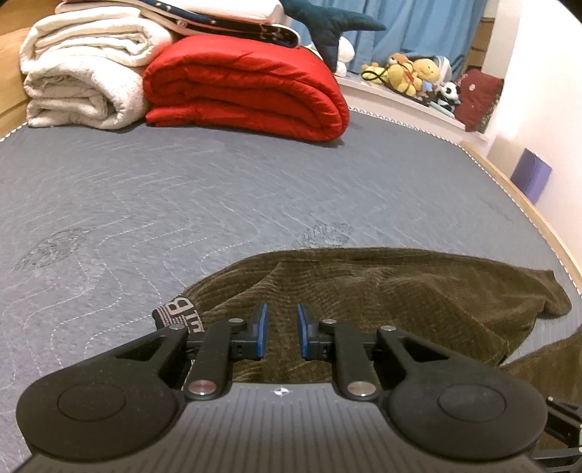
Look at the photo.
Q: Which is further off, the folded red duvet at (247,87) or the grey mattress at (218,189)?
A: The folded red duvet
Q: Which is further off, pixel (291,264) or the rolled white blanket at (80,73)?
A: The rolled white blanket at (80,73)
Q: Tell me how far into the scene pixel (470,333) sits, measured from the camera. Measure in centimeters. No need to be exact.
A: 27 centimeters
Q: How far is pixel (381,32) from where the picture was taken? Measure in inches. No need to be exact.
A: 51 inches
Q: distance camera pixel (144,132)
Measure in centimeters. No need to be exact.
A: 64 centimeters
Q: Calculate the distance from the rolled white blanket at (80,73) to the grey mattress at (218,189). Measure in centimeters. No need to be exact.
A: 59 centimeters
